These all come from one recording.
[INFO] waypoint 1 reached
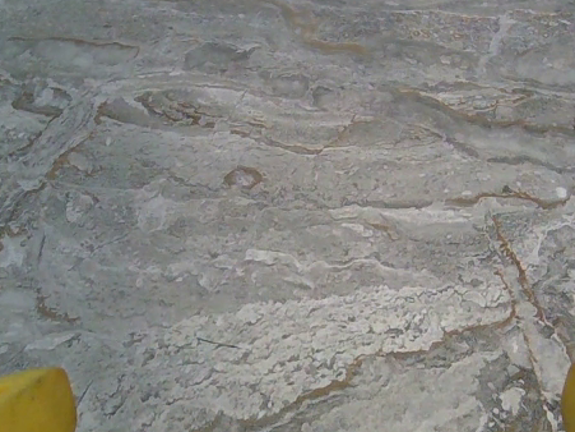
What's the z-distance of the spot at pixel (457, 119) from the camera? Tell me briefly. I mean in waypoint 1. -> Estimated at 214 mm.
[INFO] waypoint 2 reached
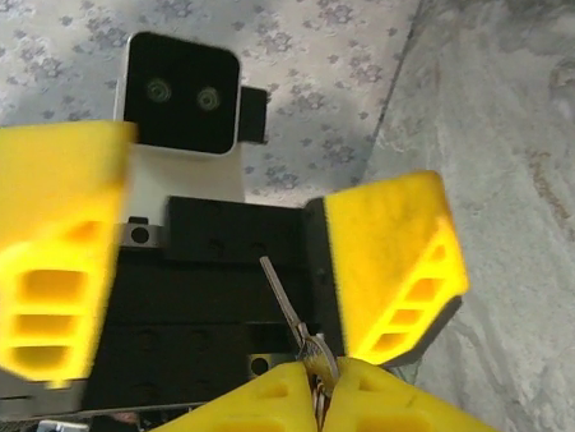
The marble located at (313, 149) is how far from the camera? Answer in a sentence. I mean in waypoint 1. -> I'd estimate 208 mm.
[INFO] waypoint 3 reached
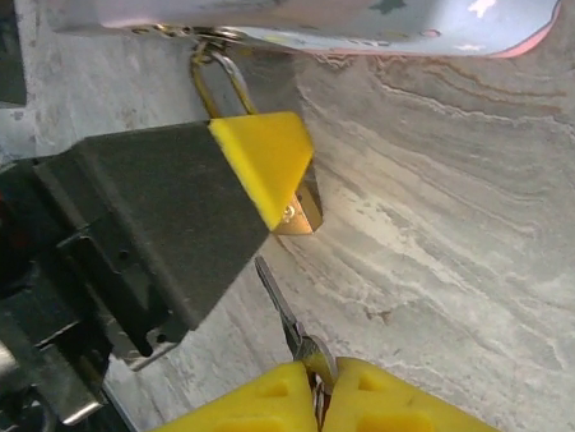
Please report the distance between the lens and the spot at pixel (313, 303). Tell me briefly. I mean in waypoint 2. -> Estimated at 162 mm.
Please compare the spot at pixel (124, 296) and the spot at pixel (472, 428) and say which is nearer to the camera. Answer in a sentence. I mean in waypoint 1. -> The spot at pixel (472, 428) is the nearer one.
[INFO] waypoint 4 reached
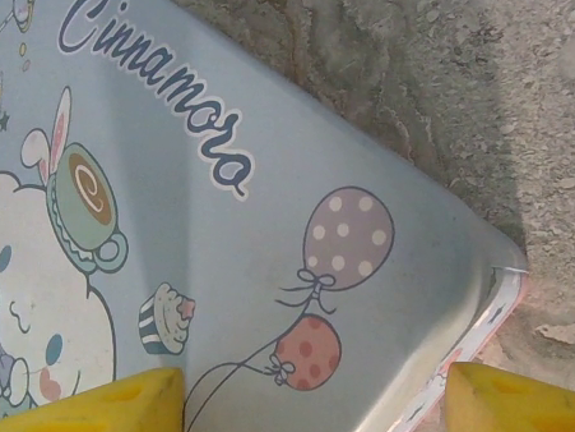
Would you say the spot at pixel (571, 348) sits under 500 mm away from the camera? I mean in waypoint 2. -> Yes.
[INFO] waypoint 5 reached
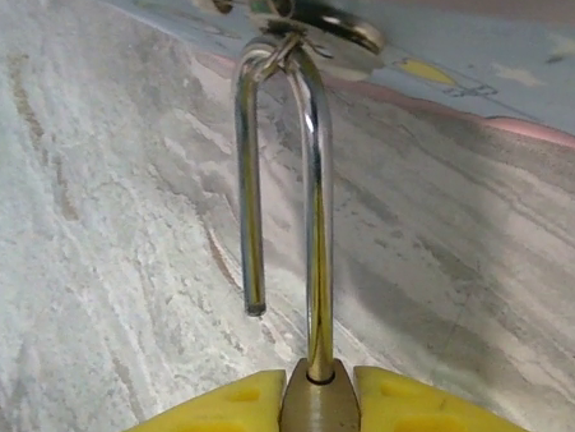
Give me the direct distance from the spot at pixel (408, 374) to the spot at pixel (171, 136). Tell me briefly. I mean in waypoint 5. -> Roughly 105 mm.
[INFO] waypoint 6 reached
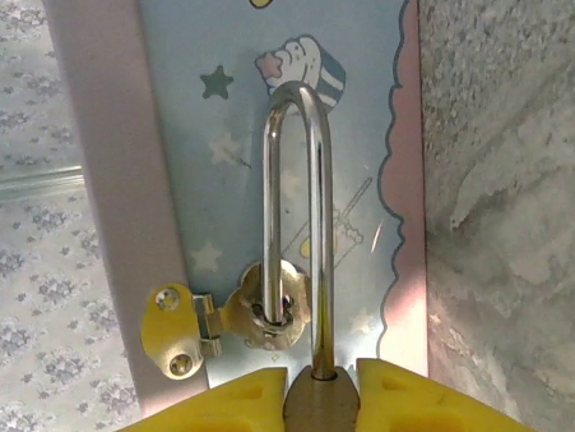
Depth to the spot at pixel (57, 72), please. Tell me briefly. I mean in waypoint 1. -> About 240 mm.
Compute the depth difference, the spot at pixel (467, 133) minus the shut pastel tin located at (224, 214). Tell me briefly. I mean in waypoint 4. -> 44 mm behind.
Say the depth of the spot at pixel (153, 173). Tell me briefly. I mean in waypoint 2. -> Roughly 168 mm from the viewpoint.
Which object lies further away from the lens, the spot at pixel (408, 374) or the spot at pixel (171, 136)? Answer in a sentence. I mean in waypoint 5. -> The spot at pixel (171, 136) is deeper.
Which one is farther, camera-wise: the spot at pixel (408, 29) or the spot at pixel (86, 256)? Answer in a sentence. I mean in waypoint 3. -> The spot at pixel (86, 256) is farther.
